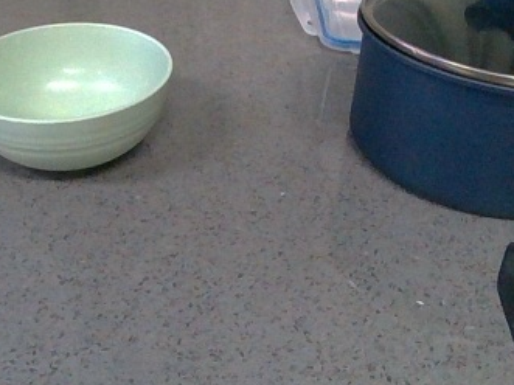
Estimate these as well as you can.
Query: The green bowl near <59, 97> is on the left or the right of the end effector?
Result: left
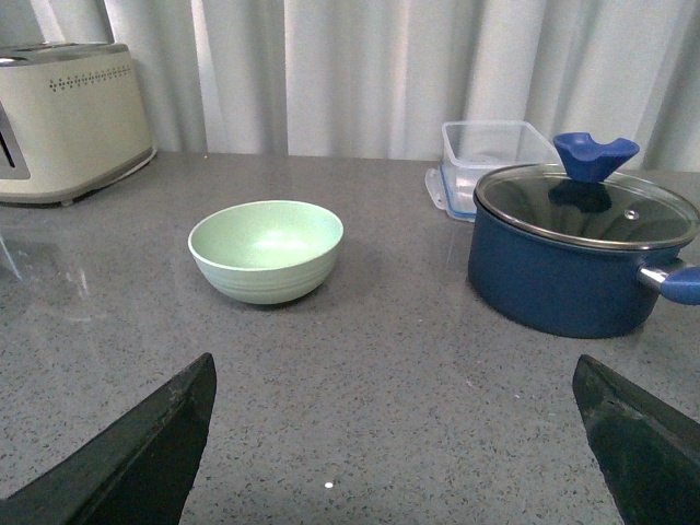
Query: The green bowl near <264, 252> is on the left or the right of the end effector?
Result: left
